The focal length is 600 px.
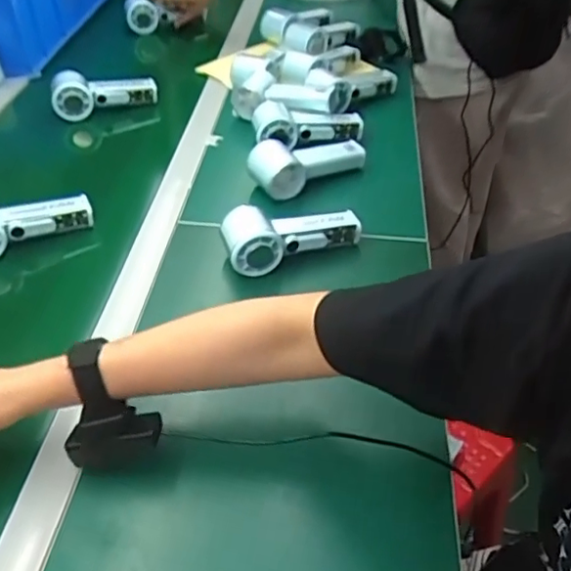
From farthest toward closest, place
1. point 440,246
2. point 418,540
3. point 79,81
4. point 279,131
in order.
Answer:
1. point 440,246
2. point 79,81
3. point 279,131
4. point 418,540

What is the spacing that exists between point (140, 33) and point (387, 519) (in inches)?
45.20

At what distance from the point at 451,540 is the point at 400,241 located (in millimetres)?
366

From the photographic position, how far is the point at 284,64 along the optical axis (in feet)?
3.328

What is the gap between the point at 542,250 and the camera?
12.35 inches

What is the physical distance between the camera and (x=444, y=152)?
1.186 metres

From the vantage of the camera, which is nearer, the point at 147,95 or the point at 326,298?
the point at 326,298

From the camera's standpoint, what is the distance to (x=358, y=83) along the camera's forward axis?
2.908 feet

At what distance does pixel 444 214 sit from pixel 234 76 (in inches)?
22.87

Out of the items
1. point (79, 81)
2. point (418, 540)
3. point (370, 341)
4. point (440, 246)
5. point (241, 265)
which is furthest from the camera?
point (440, 246)

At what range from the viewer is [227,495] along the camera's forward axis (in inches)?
18.11

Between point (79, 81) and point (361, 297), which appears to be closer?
point (361, 297)

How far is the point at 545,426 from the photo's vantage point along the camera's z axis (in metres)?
0.326

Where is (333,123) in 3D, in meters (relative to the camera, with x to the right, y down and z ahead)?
(0.068, -0.229, 0.851)

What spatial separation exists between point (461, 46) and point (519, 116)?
482 mm

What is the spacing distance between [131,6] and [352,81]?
0.605 m

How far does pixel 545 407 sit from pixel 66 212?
58.6 cm

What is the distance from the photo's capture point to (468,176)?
1.272 meters

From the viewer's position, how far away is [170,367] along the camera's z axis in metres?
0.448

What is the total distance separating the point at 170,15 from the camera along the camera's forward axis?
1.349 metres

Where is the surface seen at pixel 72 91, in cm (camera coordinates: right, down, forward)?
(-32.8, -29.9, 92.7)

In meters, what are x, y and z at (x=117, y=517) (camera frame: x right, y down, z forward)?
(-0.126, 0.175, 0.453)
